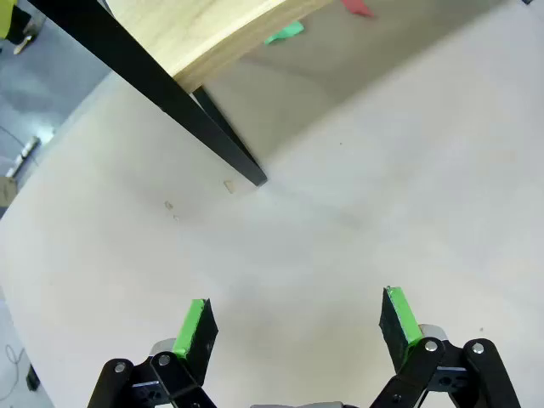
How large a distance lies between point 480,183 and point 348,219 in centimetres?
12.1

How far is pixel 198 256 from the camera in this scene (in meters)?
0.26

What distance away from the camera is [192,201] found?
0.26 meters

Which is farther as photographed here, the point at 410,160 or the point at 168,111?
the point at 410,160

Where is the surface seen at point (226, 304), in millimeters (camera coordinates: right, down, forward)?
(-40, 80, 247)

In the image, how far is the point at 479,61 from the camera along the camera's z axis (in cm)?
23.0

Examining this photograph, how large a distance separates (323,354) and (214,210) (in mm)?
150

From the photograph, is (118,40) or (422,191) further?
(422,191)

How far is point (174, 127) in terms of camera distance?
0.28 meters

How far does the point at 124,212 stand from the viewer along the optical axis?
27.6 cm

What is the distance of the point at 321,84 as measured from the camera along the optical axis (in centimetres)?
25.6

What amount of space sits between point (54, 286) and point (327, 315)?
0.30 m

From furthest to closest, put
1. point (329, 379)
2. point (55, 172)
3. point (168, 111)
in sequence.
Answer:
point (55, 172) > point (329, 379) > point (168, 111)

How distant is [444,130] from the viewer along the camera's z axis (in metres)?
0.23

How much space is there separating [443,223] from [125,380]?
23.7 cm

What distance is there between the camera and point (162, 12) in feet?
0.34

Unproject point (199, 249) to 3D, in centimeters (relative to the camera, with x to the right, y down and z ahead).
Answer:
(-6.4, 3.5, 25.7)

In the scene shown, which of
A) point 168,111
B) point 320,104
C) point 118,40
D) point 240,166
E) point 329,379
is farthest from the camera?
point 320,104

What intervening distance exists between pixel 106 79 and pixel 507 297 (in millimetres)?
1882

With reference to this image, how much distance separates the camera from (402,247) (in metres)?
0.23

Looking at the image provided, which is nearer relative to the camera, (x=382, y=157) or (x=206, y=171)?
(x=382, y=157)

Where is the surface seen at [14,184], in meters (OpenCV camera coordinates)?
(-1.697, -0.157, 1.495)

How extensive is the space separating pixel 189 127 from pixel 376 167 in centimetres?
16.4
